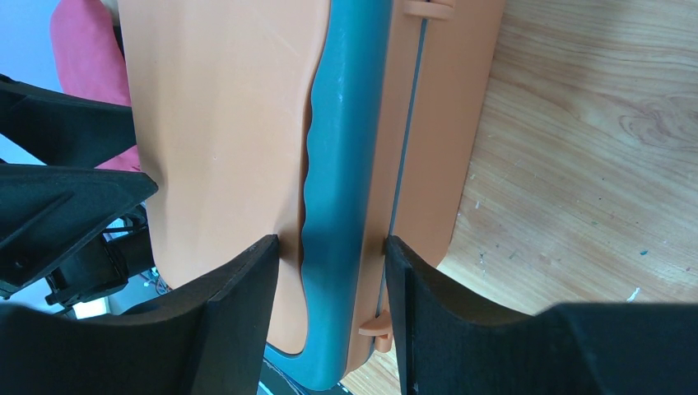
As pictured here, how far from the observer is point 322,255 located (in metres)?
0.136

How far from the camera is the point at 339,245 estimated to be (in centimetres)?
13.2

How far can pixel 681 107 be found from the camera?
18.0 cm

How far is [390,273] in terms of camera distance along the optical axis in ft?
0.412

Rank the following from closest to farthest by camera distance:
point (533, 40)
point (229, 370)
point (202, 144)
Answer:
point (229, 370) → point (202, 144) → point (533, 40)

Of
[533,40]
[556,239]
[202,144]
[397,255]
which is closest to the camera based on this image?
[397,255]

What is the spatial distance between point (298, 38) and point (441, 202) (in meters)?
0.135

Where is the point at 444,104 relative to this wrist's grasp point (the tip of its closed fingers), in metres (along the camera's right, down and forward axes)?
(0.053, -0.063, 0.019)

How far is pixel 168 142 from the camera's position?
0.588ft

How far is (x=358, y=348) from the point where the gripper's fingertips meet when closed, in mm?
53

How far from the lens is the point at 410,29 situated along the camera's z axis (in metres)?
0.117

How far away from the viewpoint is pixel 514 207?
0.240 m

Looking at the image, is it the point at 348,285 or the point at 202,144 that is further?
the point at 202,144

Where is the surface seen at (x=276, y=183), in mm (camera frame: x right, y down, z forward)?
(-27, -5, 140)

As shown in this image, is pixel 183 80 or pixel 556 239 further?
pixel 556 239

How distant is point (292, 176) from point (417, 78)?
0.060 meters

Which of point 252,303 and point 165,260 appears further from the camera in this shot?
point 165,260

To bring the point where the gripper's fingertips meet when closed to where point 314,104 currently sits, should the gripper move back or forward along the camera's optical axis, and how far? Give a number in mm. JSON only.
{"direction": "back", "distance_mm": 29}

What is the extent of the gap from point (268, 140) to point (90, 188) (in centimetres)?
10.2

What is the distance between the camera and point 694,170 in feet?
0.601

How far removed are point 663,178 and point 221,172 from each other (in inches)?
9.12

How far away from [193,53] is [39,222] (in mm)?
114

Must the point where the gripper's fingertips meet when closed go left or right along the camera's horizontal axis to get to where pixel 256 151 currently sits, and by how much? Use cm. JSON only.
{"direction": "left", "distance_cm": 3.0}

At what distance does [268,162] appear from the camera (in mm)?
139

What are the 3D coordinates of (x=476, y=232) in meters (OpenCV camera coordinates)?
(0.097, 0.027, 0.260)

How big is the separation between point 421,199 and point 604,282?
0.142 m

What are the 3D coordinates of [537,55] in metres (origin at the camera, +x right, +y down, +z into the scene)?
(0.114, -0.083, 0.209)
